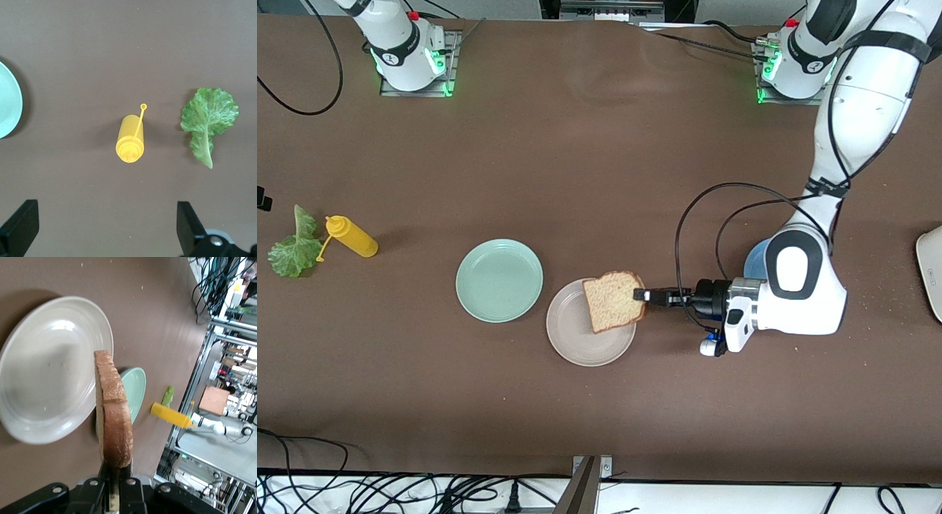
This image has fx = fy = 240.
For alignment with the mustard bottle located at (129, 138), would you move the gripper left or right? right
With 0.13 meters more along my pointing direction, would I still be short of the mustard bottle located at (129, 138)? yes
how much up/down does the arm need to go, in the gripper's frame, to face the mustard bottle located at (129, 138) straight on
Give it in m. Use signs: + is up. 0.003
